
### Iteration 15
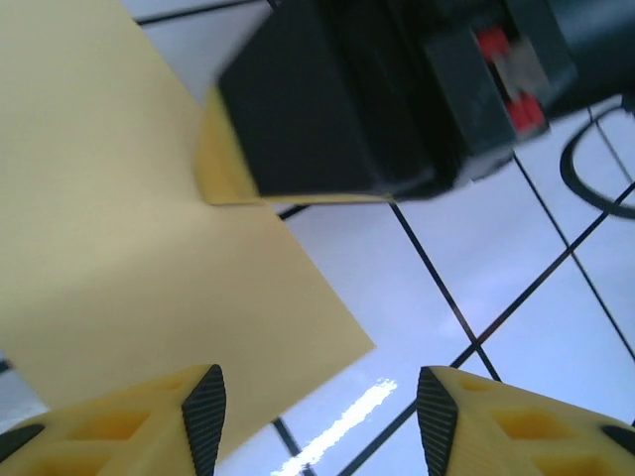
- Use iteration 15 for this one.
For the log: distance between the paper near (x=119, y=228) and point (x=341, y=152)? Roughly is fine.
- approx. 0.09 m
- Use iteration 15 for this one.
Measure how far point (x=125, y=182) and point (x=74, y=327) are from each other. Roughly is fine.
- approx. 0.05 m

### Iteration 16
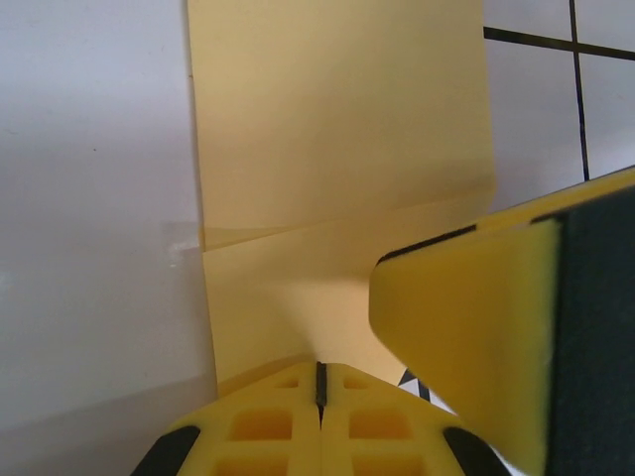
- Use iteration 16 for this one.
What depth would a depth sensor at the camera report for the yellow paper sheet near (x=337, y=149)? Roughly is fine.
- approx. 0.10 m
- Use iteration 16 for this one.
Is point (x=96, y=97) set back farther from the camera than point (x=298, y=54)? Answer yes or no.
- no
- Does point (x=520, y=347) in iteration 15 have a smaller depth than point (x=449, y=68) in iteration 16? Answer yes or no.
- no
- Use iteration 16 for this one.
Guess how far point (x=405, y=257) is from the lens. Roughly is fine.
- approx. 0.07 m
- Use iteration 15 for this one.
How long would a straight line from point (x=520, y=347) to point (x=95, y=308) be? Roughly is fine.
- approx. 0.20 m
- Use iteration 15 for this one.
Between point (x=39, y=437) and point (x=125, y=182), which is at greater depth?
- point (x=125, y=182)
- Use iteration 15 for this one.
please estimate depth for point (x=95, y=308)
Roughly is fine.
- approx. 0.13 m
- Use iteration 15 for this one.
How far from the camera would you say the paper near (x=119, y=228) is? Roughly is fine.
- approx. 0.14 m
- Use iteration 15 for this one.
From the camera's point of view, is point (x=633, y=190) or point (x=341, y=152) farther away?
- point (x=633, y=190)
